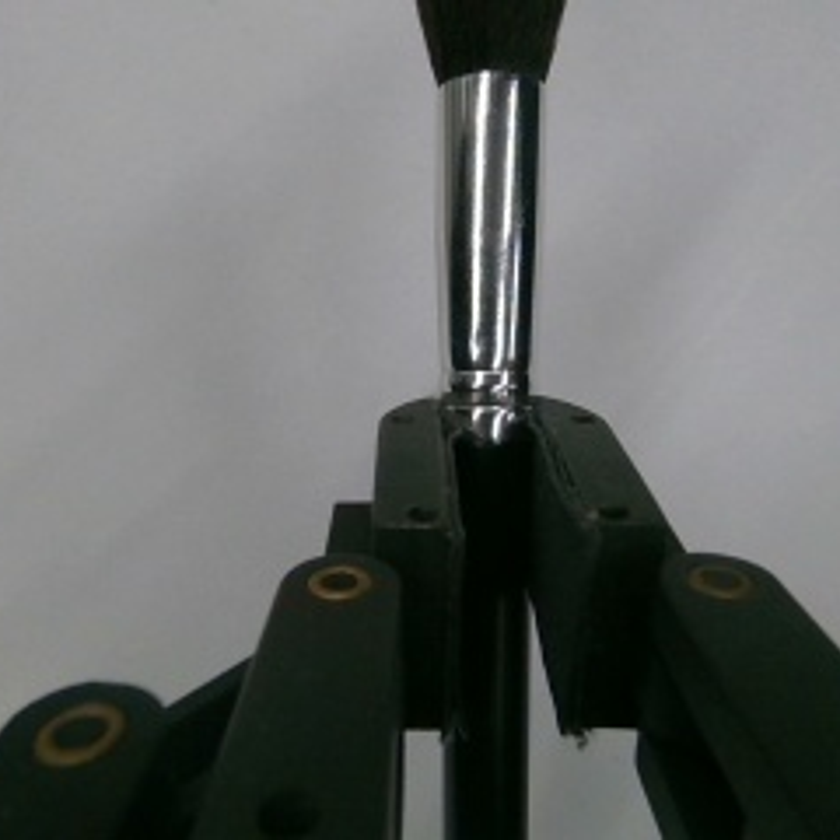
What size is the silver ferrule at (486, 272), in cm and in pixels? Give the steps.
Real size ≈ 3.5 cm
Edges: (483, 404), (492, 72)
Apparent size = √((492 − 483)² + (404 − 72)²) = 332 px
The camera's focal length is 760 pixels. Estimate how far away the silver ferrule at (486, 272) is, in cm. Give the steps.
Depth = focal length × real size ÷ apparent size = 760 × 3.5 ÷ 332 = 8.0 cm
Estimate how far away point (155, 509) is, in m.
0.173
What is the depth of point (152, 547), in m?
0.170
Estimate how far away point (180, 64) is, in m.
0.215
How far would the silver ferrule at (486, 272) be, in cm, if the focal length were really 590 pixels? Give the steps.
Depth = focal length × real size ÷ apparent size = 590 × 3.5 ÷ 332 = 6.2 cm
